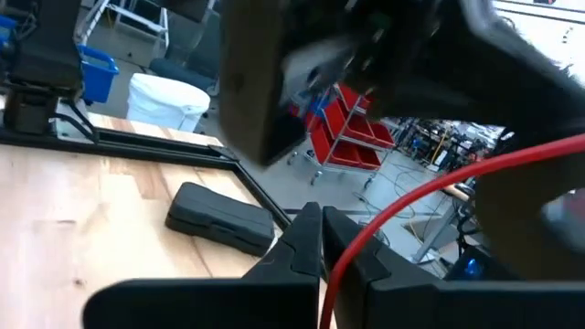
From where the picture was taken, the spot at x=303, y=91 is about 85 mm away.
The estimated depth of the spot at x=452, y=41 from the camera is 105 mm.
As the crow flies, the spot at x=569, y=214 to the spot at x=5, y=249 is 423 mm.
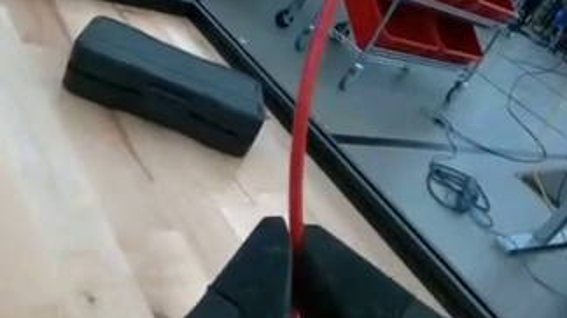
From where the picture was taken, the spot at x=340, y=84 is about 3092 mm away.
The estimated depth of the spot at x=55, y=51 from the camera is 459 mm.
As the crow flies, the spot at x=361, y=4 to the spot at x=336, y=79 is 428 mm.
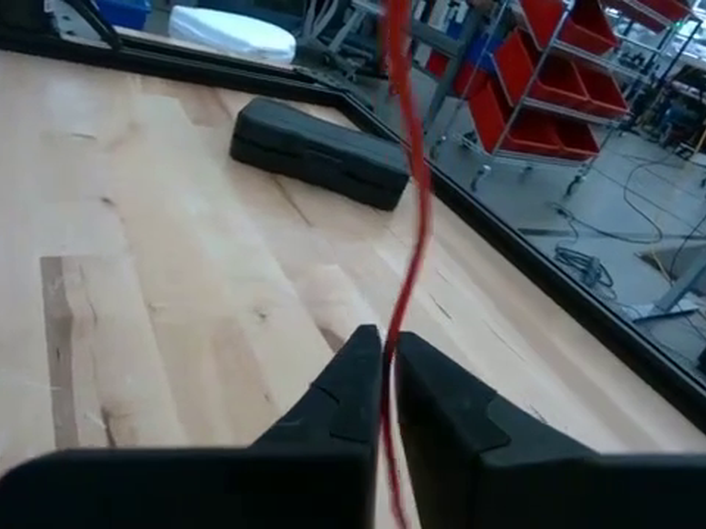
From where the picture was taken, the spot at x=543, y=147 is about 3162 mm away.
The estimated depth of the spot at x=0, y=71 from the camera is 402 mm.
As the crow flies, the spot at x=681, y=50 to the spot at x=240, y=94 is 4932 mm.
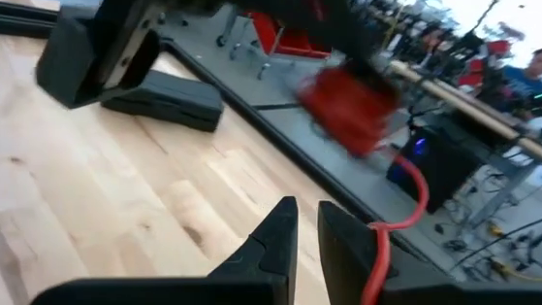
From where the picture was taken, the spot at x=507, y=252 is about 2188 mm away.
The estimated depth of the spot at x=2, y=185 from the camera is 264 mm.
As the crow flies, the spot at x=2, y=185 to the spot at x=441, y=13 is 4574 mm.
